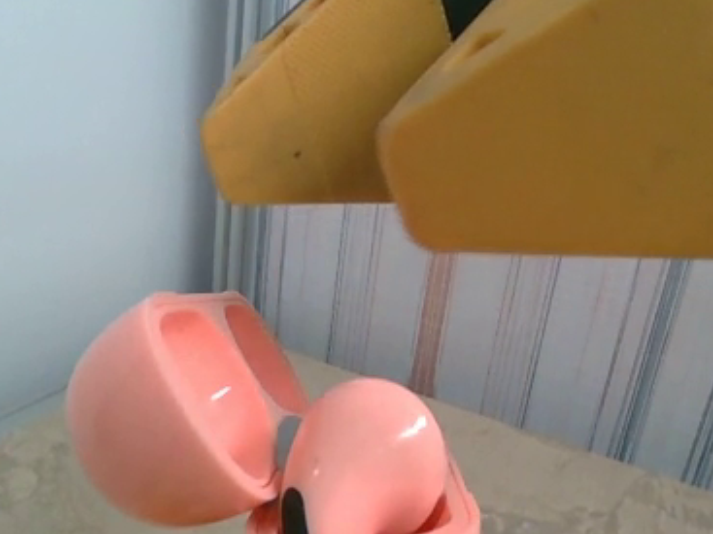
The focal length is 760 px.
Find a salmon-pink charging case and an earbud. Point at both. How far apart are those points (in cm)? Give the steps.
Salmon-pink charging case: pixel (183, 389), depth ≈ 6.5 cm
Earbud: pixel (364, 457), depth ≈ 6.7 cm
Difference in the image plane ≈ 1.7 cm
Depth difference = 6.7 - 6.5 = 0.2 cm
Distance = √(difference in the image plane² + depth difference²) = √(1.7² + 0.2²) = 1.7 cm
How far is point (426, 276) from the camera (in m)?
0.813
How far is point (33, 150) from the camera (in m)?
0.685
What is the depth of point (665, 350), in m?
0.723
